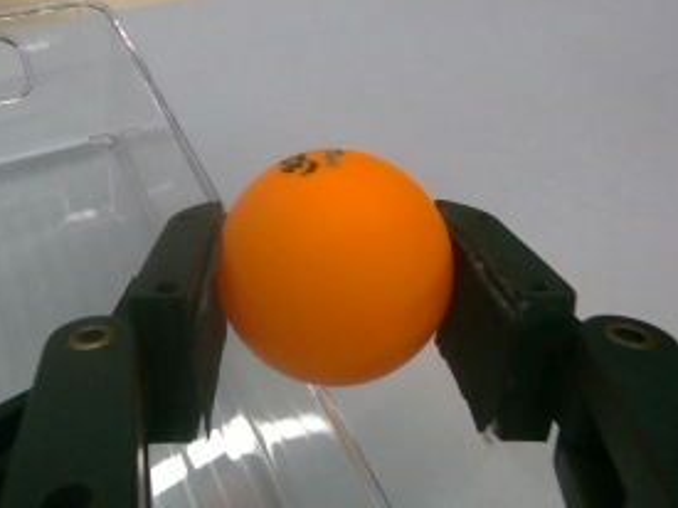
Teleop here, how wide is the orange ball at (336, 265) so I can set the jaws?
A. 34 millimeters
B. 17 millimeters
A
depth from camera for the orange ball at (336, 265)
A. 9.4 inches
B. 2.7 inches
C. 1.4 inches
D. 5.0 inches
B
